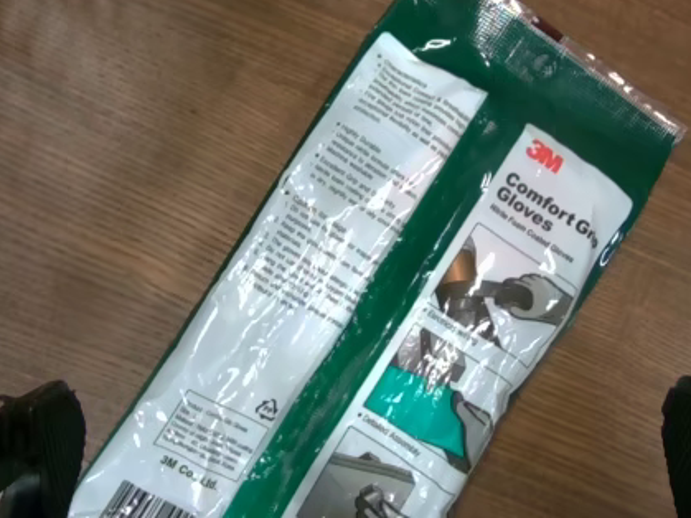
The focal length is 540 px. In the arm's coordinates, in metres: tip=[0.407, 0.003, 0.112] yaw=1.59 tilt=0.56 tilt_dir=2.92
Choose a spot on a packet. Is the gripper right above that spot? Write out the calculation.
Packet: at (401, 304)
Going straight down, the gripper lands at: (339, 334)
Error right in the image: about 0.024 m
Error up in the image: about 0.012 m
Image right, in the arm's axes = (cos(yaw), sin(yaw)) = (cos(1.59), sin(1.59)) = (-0.019, 1.000)
Image up, in the arm's axes = (-sin(yaw), cos(yaw)) = (-1.000, -0.019)
Move = error right * image right + error up * image up = 0.024 * (-0.019, 1.000) + 0.012 * (-1.000, -0.019) = (-0.012, 0.024) m
New position = tip + move = (0.407, 0.003) + (-0.012, 0.024) = (0.395, 0.027) m
Distance to move = sqrt((-0.012)^2 + 0.024^2) = 0.027 m
Lined up (within 0.02 m)? 0.027 >= 0.02, so no
